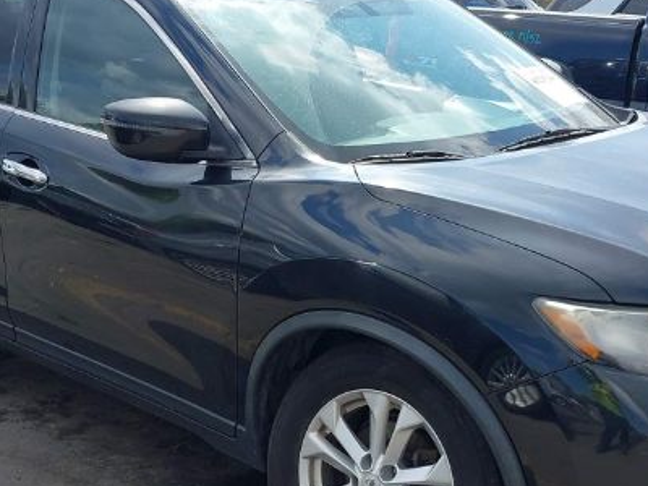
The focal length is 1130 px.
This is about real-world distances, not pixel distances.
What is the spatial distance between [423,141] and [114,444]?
6.08ft

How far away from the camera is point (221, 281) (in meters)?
3.30

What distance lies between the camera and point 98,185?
368cm

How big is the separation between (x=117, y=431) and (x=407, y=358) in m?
2.00

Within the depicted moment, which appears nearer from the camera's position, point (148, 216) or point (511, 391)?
point (511, 391)

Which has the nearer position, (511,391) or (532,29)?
(511,391)

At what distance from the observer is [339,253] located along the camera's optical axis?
2981 millimetres

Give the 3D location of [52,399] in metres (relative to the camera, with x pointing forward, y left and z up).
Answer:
(4.88, 1.17, -0.68)

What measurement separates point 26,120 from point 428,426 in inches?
78.0

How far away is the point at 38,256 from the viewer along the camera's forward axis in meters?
3.97

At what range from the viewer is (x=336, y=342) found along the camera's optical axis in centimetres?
311

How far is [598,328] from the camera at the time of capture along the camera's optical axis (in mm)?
2602

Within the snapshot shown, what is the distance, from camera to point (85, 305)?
3827mm

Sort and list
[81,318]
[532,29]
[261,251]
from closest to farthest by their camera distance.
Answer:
[261,251], [81,318], [532,29]

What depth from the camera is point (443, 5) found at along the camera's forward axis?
4413mm

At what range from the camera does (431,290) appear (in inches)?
109

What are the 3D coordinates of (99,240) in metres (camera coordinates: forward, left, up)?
(3.68, 0.72, 0.01)

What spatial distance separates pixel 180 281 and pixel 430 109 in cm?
96

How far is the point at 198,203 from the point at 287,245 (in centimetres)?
39

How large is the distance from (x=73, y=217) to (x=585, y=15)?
4.99 metres

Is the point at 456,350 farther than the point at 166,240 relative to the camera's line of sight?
No

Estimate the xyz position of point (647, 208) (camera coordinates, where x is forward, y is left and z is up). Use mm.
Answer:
(2966, -857, 92)

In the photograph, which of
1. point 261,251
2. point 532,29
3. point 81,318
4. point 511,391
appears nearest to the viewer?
point 511,391
